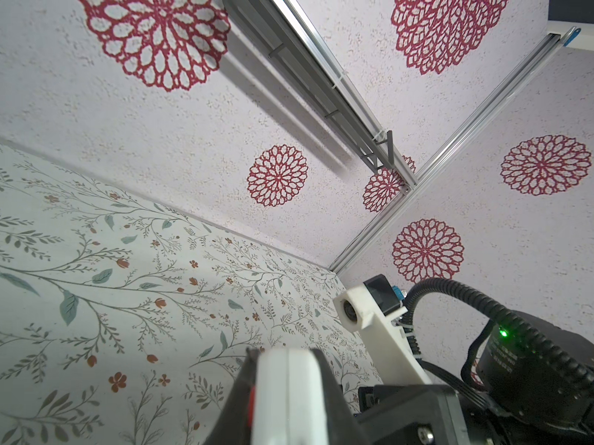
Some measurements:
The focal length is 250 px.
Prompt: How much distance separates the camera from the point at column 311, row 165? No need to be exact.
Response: The distance between the lens and the point at column 311, row 165 is 68 cm.

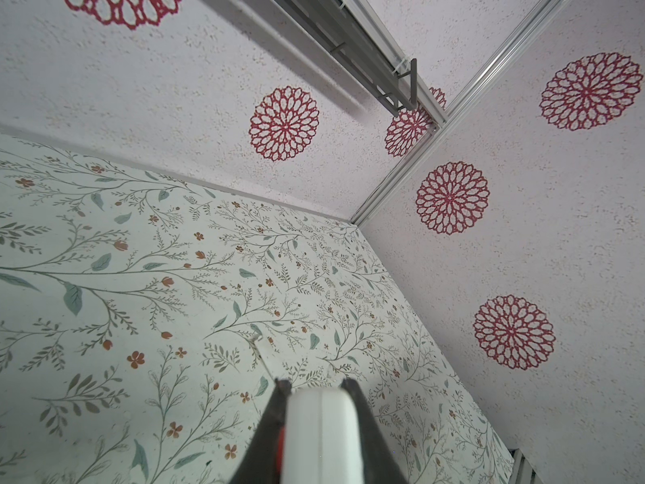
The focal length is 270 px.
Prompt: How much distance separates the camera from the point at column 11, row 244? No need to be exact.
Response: The distance between the lens and the point at column 11, row 244 is 28 cm.

